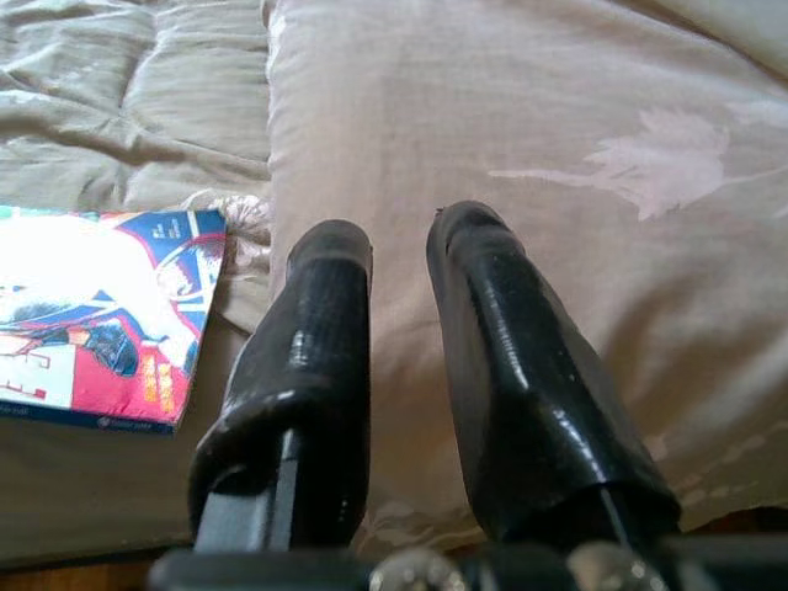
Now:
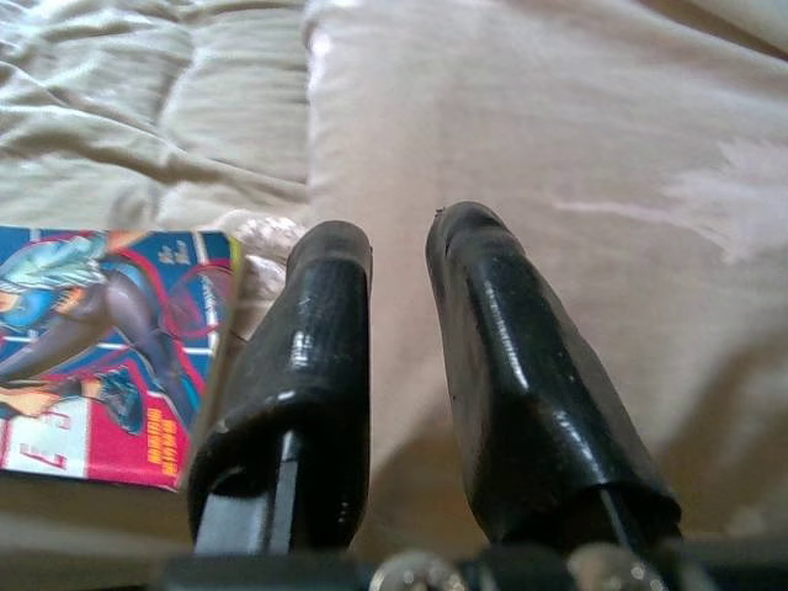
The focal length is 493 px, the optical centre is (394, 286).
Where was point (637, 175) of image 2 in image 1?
[563, 143]
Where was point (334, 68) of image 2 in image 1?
[289, 48]
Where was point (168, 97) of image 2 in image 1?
[131, 80]
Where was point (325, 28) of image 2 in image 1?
[282, 10]
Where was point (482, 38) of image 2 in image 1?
[425, 18]
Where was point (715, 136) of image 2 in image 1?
[635, 105]
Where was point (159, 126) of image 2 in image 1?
[124, 108]
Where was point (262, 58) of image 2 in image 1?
[225, 40]
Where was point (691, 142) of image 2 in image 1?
[613, 111]
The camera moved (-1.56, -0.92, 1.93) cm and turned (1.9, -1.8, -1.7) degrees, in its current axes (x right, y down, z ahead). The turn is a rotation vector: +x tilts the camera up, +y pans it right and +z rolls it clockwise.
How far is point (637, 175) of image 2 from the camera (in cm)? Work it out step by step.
Same point in image 1: (563, 143)
Lens distortion: small
With the camera's turn undone = (563, 143) rotated by (-1.9, 1.8, 1.7) degrees = (583, 164)
Parallax in x = 583 - 637 = -54 px
Pixels from centre = 583 - 394 = 189 px
Depth = (focal length · move right - pixels from centre · move ahead) / parallax = (493 · (-1.56) - 189 · 1.93) / (-54) = (-769.08 - 364.77) / (-54) = -1133.85 / (-54) = 21.0 cm
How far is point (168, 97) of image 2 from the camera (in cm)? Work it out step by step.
Same point in image 1: (131, 80)
Lens distortion: small
With the camera's turn undone = (131, 80) rotated by (-1.9, 1.8, 1.7) degrees = (160, 95)
Parallax in x = 160 - 168 = -8 px, too small to triangulate
Estimated depth ≈ 39.8 cm
